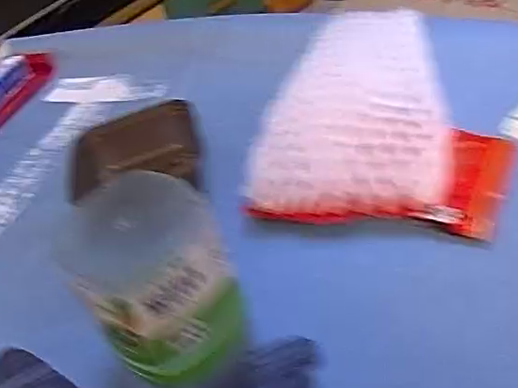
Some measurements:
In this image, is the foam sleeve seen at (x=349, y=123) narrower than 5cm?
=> No.
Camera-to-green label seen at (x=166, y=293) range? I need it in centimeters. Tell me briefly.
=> It's about 16.6cm away.
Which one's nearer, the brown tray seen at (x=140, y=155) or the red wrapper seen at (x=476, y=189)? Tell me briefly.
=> The red wrapper is nearer.
